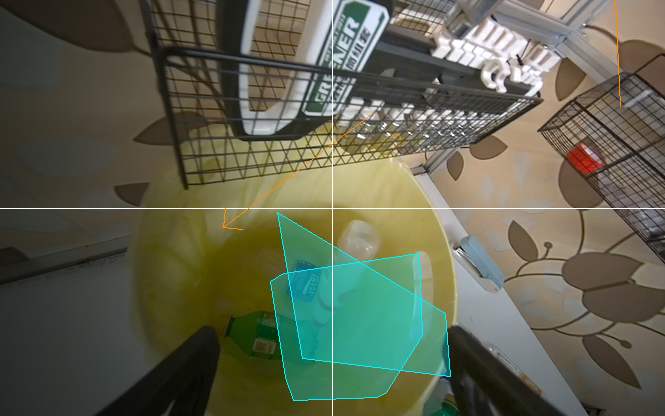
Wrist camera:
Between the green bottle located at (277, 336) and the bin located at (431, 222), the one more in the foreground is the bin.
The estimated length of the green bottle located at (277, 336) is 0.134 m.
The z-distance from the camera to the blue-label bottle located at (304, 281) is 0.373 m.
